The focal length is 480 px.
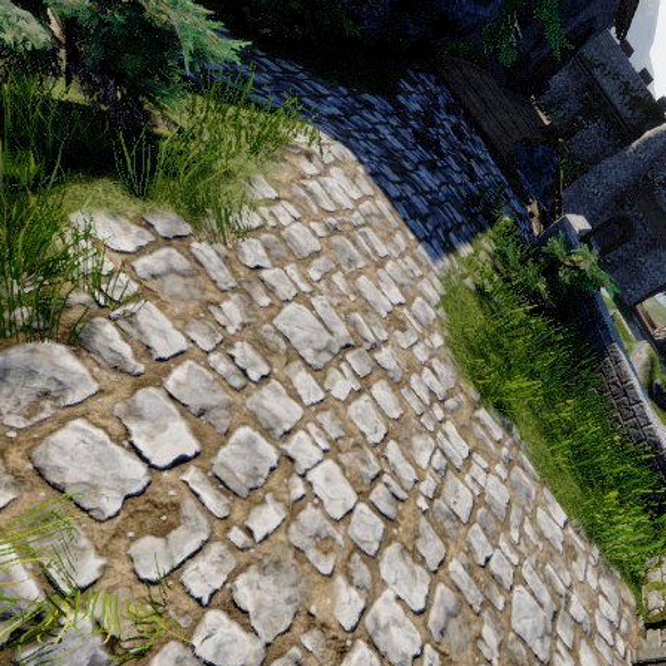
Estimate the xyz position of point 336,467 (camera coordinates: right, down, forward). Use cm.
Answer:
(4, 86, 297)

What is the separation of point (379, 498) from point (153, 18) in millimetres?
3759

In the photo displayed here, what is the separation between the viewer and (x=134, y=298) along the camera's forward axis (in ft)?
9.11

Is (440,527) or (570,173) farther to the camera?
(570,173)

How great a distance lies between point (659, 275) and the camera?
129 feet

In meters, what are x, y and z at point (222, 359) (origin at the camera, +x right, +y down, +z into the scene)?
(-0.63, 0.16, 2.90)

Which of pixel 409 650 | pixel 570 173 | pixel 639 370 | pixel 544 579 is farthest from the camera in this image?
pixel 570 173

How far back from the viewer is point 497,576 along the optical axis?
337cm

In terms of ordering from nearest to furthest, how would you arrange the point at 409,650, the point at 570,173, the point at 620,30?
1. the point at 409,650
2. the point at 620,30
3. the point at 570,173

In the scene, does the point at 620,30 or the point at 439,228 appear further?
the point at 620,30

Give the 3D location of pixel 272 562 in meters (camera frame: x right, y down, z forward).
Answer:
(-0.29, 1.17, 2.37)

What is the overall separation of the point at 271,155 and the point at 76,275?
2.53 metres

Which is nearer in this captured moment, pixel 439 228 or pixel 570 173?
pixel 439 228

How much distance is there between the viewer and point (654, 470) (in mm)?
6069

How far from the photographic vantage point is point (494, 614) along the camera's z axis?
3125 mm

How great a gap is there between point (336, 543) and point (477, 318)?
10.9 ft

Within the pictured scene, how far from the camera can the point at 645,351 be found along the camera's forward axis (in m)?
17.9

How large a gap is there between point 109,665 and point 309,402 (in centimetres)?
172

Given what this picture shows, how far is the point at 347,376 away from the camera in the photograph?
3.51 m

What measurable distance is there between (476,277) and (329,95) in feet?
11.9

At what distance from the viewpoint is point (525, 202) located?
11.1 m

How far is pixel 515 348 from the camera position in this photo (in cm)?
556

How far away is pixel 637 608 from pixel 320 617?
4.14 m
